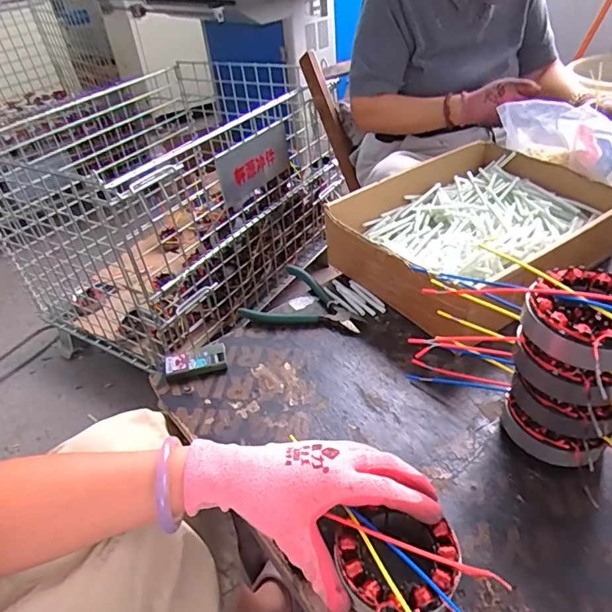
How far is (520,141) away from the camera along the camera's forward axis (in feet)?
2.288

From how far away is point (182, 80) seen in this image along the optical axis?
61.25 inches

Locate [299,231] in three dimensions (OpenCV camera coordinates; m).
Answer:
(-0.020, -0.212, 1.374)

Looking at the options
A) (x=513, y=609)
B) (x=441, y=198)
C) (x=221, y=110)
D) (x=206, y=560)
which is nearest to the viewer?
(x=513, y=609)

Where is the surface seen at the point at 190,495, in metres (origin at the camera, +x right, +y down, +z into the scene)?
(-0.083, 0.135, 0.344)

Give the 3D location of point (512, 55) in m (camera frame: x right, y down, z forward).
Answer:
(0.414, -0.502, 0.966)

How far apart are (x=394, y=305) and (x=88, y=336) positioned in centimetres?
98.1

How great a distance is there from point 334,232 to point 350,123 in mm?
662

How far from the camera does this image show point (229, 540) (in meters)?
0.541

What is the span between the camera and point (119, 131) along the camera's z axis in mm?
1722

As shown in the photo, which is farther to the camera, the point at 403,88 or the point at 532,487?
the point at 403,88

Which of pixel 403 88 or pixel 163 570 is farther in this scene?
pixel 403 88

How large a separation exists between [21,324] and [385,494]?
1.628 metres

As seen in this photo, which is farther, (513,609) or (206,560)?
(206,560)

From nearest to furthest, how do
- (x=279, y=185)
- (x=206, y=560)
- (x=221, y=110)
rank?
1. (x=206, y=560)
2. (x=279, y=185)
3. (x=221, y=110)

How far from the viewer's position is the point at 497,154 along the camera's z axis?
72.0 cm

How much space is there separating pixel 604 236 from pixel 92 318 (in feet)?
3.852

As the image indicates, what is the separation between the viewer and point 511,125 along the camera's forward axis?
686mm

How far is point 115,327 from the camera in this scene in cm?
123.2

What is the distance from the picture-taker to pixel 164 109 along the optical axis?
1.740 metres

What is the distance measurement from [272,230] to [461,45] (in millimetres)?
599

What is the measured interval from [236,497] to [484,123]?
2.673 feet

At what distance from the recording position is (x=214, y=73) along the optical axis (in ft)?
4.907
